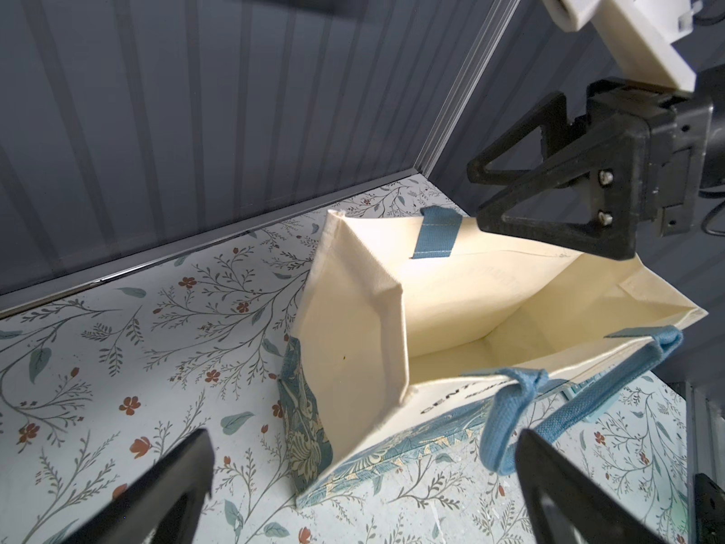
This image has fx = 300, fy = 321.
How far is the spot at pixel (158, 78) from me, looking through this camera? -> 0.300 m.
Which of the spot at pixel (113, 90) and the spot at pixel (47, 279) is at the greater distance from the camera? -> The spot at pixel (47, 279).
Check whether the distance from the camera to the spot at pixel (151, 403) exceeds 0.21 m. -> Yep.
